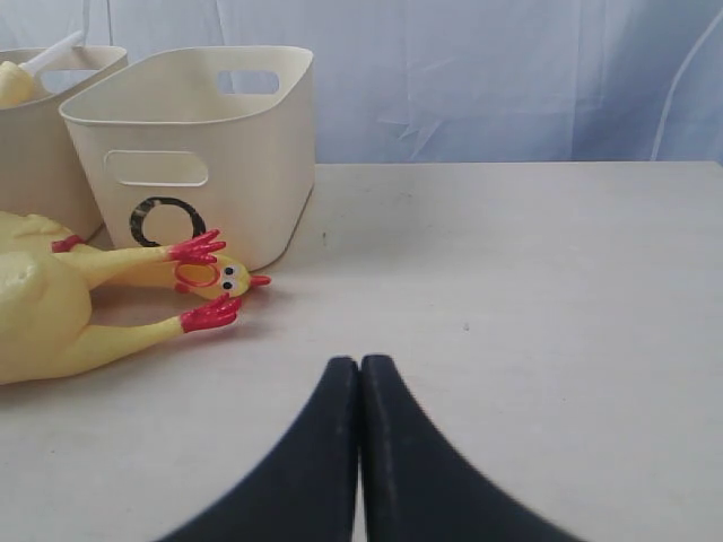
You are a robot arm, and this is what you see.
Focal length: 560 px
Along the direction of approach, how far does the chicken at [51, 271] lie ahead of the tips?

9.4 inches

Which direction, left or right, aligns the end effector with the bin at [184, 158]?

Left

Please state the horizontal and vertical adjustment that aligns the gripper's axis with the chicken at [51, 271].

7.8 inches to the left, then 2.8 inches down

